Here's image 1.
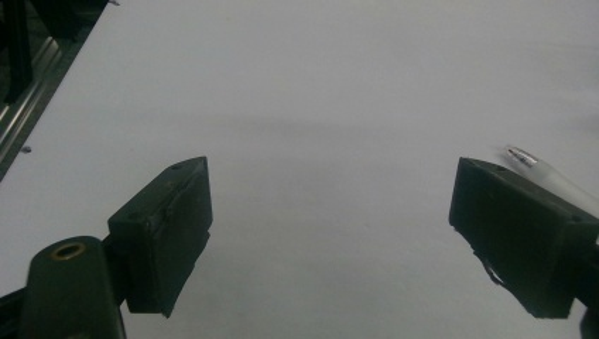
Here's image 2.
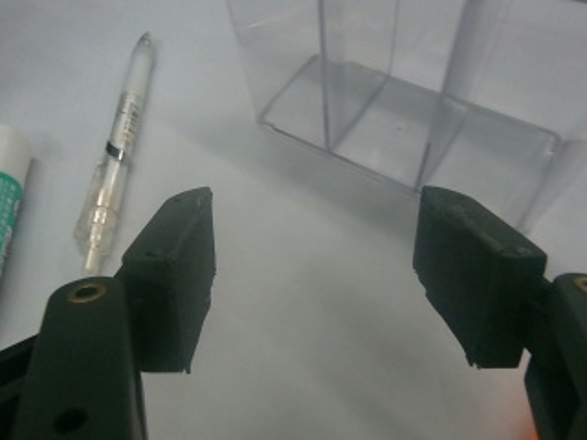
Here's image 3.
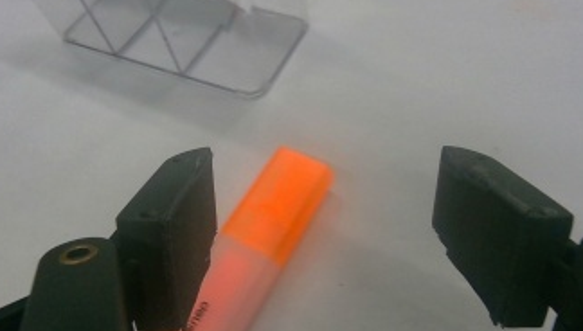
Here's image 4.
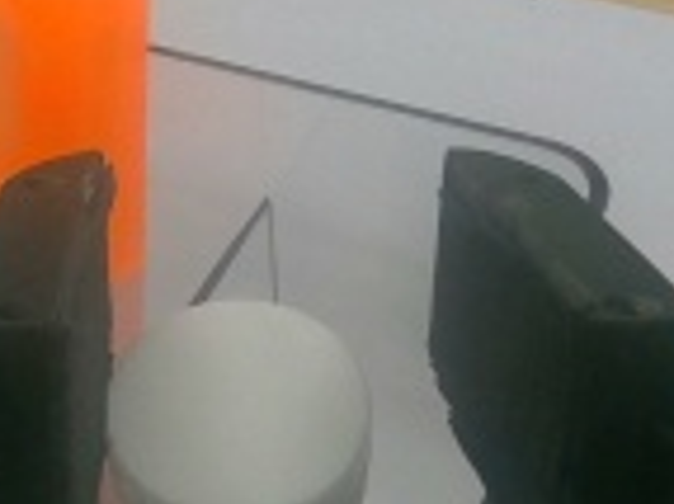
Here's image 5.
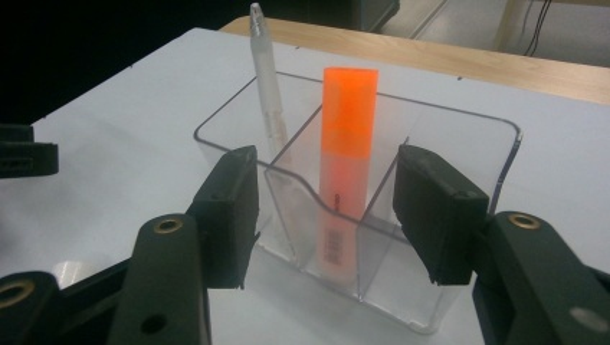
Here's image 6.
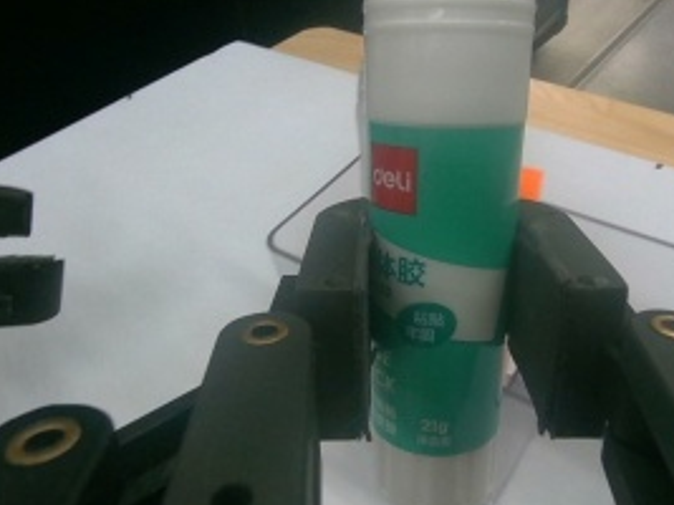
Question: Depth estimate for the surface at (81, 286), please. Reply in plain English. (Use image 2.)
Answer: The distance between the lens and the surface at (81, 286) is 0.069m.

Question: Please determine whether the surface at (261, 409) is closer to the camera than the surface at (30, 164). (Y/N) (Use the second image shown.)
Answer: Y

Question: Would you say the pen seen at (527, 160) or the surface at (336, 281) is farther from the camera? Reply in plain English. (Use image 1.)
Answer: Between the surface at (336, 281) and the pen seen at (527, 160), the one that lies farther from the camera is the pen seen at (527, 160).

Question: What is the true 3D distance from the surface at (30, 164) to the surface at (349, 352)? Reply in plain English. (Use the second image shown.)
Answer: The actual distance between the surface at (30, 164) and the surface at (349, 352) is close to 0.173m.

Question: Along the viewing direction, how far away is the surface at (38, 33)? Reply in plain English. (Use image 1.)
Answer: The surface at (38, 33) appears at a camera distance of 1.038m.

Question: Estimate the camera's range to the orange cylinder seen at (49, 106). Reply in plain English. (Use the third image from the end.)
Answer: The estimated depth of the orange cylinder seen at (49, 106) from the camera is 0.125m.

